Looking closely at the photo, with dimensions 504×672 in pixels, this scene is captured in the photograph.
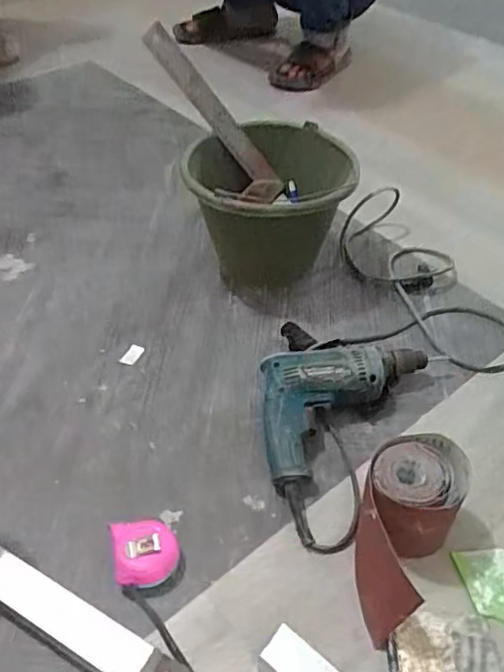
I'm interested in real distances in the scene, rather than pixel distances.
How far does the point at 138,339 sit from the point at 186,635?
40.5cm

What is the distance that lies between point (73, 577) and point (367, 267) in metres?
0.632

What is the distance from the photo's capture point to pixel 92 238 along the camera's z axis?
1.019 m

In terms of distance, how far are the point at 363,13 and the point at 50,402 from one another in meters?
1.132

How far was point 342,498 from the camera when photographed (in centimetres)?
66.7

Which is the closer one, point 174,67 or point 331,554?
point 331,554

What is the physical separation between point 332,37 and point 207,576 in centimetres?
118.3

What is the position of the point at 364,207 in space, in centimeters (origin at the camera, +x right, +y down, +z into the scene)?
(17.9, -20.4, 97.3)

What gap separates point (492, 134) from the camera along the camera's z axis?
1250 millimetres

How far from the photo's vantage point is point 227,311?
873mm

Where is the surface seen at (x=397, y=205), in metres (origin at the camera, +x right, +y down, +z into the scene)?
(0.241, -0.213, 1.003)

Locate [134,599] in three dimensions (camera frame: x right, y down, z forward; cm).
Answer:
(-11.6, 26.1, 57.7)

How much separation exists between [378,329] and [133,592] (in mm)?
483

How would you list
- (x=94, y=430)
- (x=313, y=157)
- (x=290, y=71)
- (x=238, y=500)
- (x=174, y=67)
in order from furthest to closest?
(x=290, y=71) → (x=313, y=157) → (x=174, y=67) → (x=94, y=430) → (x=238, y=500)

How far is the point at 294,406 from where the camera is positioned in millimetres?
704

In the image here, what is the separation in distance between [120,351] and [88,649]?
40.0 centimetres

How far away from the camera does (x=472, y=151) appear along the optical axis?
1242 mm

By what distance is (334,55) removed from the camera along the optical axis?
137.4 cm

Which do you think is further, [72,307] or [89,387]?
[72,307]

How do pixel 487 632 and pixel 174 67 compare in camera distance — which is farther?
pixel 174 67

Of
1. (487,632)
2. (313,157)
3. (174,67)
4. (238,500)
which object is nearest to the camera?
(487,632)

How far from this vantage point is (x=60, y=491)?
2.185 feet

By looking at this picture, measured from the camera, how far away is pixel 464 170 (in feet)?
4.020
